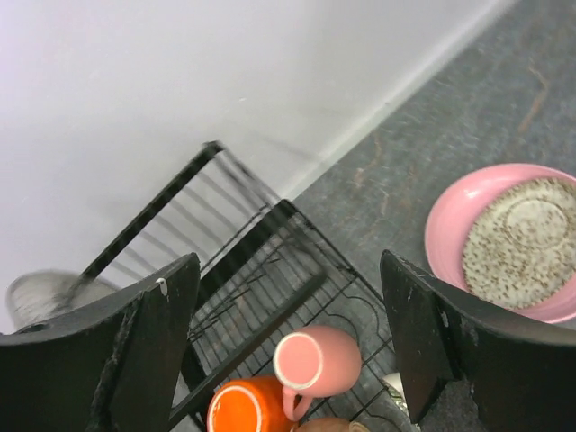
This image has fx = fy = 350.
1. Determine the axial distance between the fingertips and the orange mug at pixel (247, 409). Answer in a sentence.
For the fingertips to be even with the orange mug at pixel (247, 409), the arm must advance 0.5 centimeters.
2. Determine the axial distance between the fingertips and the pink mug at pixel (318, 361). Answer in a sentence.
For the fingertips to be even with the pink mug at pixel (318, 361), the arm must advance 3.7 centimeters.
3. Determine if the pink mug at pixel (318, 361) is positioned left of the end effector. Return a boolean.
false
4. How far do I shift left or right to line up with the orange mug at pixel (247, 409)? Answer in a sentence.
Measured left/right from the fingertips, the orange mug at pixel (247, 409) sits 5.1 centimeters to the left.
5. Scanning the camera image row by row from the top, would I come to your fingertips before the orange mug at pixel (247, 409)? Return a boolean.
True.
